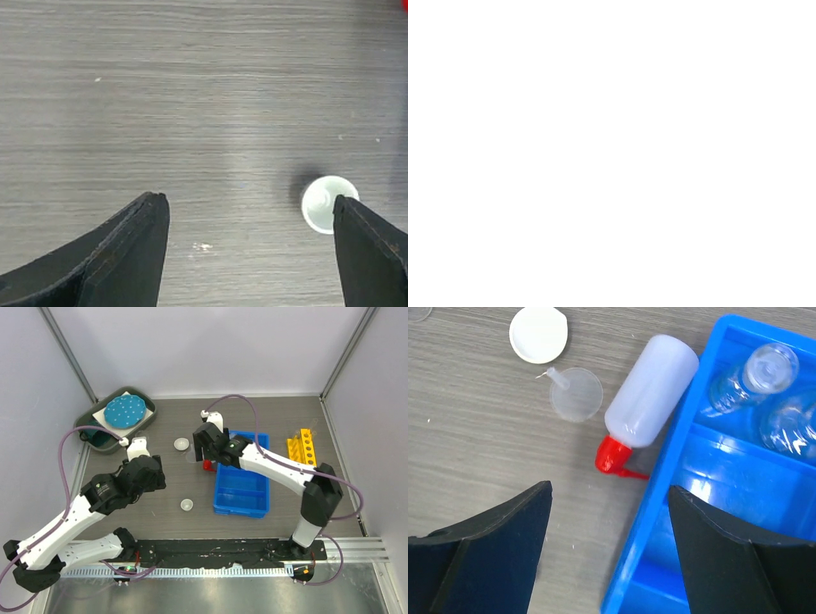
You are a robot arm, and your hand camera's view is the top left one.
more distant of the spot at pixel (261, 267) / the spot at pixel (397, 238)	the spot at pixel (261, 267)
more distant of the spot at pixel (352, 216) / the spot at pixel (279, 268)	the spot at pixel (279, 268)
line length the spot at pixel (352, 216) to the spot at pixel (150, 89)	265 millimetres
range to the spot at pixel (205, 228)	369 millimetres
